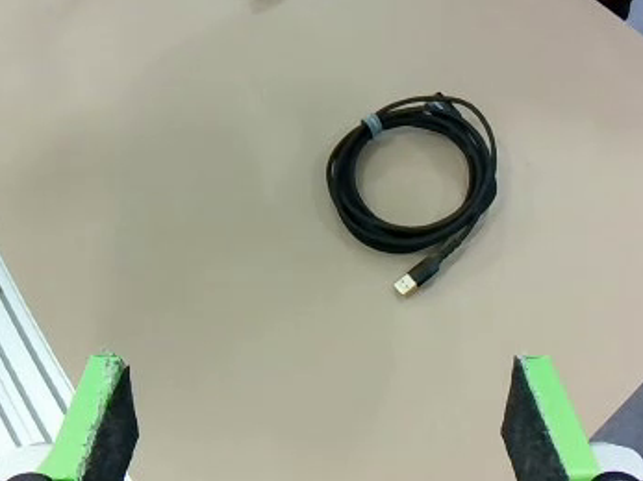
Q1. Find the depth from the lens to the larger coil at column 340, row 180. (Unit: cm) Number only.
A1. 51.1

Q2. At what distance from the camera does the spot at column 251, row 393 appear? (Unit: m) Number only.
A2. 0.457

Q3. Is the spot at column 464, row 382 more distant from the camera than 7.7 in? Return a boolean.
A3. True

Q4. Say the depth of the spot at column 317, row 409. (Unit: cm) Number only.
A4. 45.0

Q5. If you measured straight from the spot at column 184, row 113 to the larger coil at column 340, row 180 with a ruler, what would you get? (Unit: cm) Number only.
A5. 16.1

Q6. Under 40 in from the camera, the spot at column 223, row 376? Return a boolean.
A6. True

